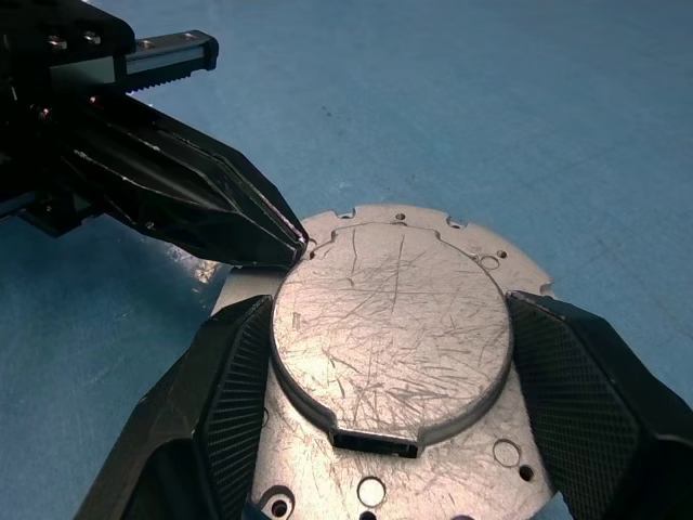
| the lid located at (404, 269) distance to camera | 106 mm |
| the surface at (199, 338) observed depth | 79 mm |
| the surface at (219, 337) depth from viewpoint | 79 mm |
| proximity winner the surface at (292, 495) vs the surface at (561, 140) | the surface at (292, 495) |
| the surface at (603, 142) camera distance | 213 mm |
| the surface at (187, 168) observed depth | 107 mm |
